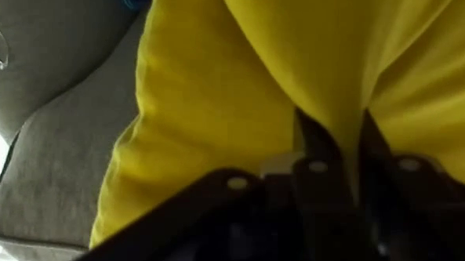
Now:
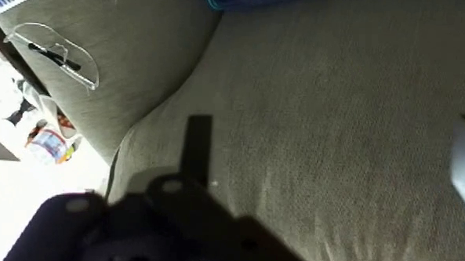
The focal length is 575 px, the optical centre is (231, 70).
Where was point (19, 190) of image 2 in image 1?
out of view
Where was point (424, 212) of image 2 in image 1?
hidden
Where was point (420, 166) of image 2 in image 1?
hidden
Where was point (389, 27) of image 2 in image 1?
hidden
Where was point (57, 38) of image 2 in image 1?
out of view
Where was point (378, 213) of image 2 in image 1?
hidden
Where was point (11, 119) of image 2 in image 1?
out of view
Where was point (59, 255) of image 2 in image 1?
on the gripper
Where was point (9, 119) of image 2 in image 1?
out of view
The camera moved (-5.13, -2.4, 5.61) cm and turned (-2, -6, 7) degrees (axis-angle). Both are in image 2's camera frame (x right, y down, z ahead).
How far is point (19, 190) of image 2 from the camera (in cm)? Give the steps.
In image 1: out of view, so can't triangulate
Estimated depth ≈ 155.8 cm
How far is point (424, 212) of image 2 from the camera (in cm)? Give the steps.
In image 1: hidden, so can't triangulate
Estimated depth ≈ 57.6 cm
